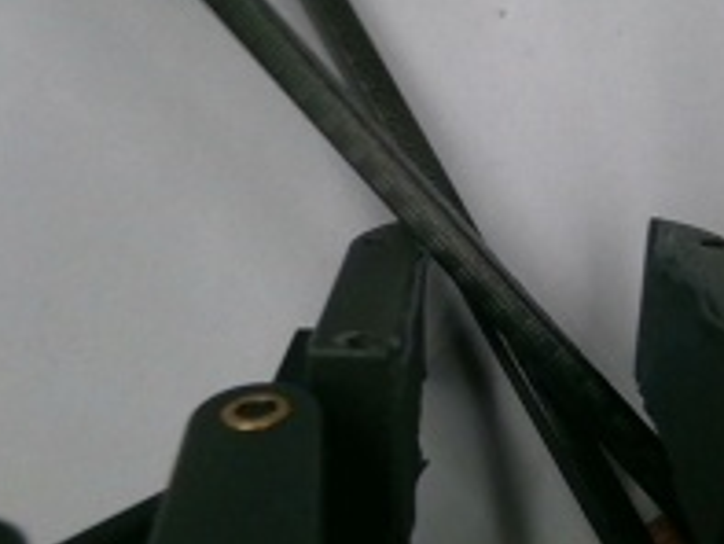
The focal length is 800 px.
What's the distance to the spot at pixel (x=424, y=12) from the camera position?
About 11.8 cm
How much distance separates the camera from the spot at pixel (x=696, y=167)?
About 11.0 cm
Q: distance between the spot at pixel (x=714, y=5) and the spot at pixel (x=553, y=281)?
About 5.0 cm
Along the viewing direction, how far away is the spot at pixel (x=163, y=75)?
About 11.9 cm
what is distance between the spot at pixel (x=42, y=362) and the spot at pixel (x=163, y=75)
About 4.3 cm
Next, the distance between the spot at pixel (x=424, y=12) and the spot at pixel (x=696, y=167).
About 4.6 cm
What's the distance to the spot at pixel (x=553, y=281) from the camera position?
About 10.9 cm
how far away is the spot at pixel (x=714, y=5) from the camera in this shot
About 11.5 cm
